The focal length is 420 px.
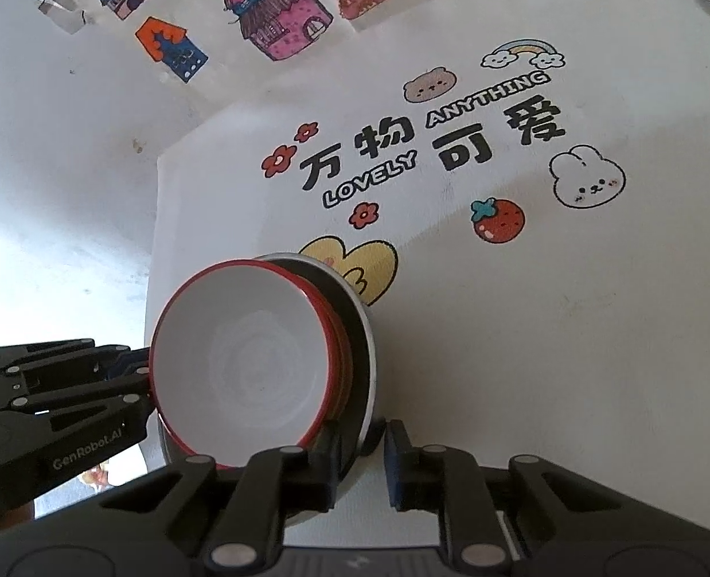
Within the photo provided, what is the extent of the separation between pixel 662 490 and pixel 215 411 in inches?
7.44

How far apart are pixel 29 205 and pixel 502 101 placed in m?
0.566

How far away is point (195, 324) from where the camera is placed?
0.171 metres

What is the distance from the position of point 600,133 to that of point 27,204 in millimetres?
624

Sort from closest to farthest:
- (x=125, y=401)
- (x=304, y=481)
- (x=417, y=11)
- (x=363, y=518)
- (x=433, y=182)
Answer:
(x=304, y=481) < (x=125, y=401) < (x=363, y=518) < (x=433, y=182) < (x=417, y=11)

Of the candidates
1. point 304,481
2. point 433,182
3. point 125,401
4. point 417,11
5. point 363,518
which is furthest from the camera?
point 417,11

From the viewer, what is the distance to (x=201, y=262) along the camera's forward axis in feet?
1.037

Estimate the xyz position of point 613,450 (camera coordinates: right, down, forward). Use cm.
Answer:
(10.6, 6.4, 14.2)

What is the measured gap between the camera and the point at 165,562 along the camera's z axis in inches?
1.85

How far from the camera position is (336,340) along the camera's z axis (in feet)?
0.495

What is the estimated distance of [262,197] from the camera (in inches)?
12.19

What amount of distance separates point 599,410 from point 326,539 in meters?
0.143

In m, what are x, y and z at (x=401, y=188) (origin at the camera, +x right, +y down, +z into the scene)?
(0.027, -0.060, 0.250)

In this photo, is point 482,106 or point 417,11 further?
point 417,11

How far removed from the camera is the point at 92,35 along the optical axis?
294 mm

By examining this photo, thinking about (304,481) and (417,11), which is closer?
(304,481)

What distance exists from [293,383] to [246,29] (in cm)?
34.1

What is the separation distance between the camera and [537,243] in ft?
0.640

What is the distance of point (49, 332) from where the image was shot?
716 mm

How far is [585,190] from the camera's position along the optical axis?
0.631 feet

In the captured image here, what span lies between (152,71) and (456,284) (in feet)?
1.181

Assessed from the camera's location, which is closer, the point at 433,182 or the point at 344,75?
the point at 433,182

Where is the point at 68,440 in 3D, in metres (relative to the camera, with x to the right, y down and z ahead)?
(-0.104, 0.052, 0.121)
